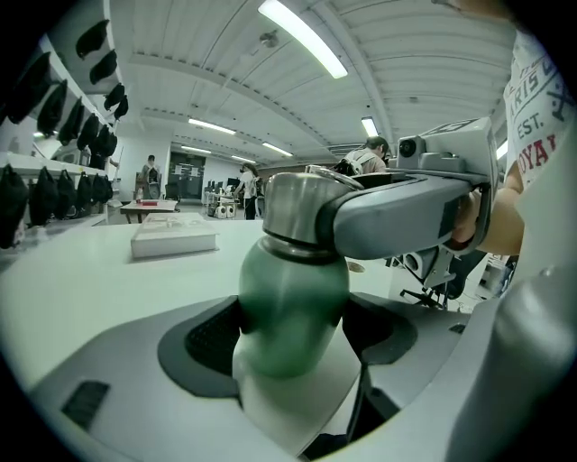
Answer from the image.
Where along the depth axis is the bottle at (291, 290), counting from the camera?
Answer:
approx. 2.9 in
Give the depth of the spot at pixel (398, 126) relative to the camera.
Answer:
approx. 77.7 in
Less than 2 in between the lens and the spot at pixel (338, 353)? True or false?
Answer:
false
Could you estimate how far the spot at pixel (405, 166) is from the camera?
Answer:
approx. 3.6 in
